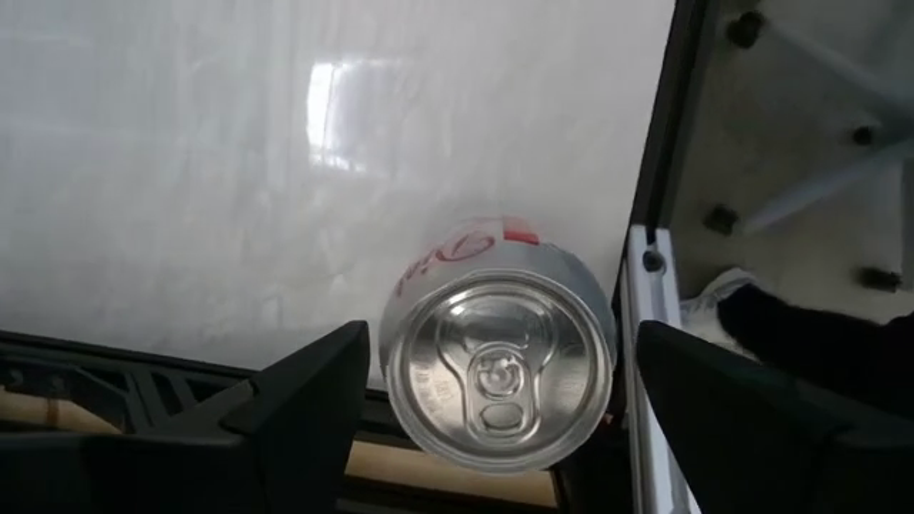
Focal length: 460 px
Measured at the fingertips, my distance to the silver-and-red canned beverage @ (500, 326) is 0.4 centimetres.
